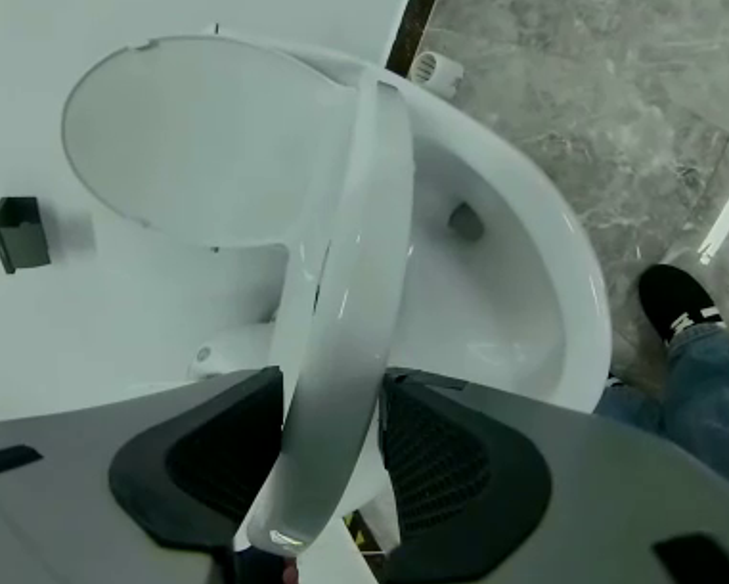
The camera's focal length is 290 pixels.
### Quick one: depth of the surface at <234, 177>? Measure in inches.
That's 16.4 in.

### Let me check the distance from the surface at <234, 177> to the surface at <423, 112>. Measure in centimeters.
Around 31.8 cm.

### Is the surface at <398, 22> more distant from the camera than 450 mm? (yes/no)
yes

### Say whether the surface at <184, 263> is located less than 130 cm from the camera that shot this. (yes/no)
yes

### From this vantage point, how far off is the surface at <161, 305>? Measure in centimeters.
Maybe 91.0 cm.

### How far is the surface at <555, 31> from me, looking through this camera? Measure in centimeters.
It's roughly 40.7 cm from the lens.

